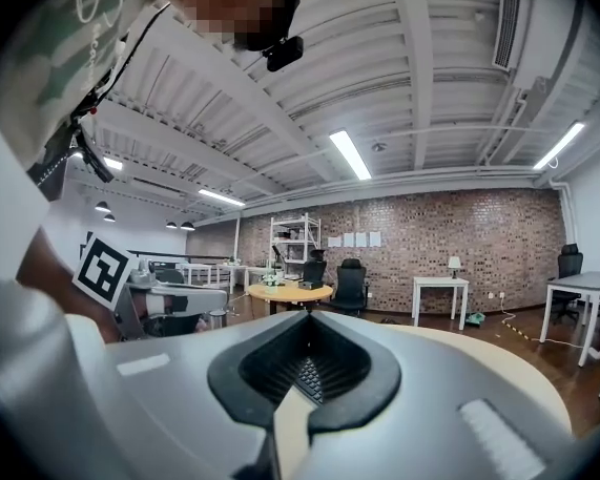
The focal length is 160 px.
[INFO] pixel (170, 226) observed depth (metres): 4.96
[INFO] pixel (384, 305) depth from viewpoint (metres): 2.71
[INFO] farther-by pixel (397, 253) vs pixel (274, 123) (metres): 1.04
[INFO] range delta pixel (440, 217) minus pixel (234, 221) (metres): -3.01
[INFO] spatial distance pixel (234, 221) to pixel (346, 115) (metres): 4.68
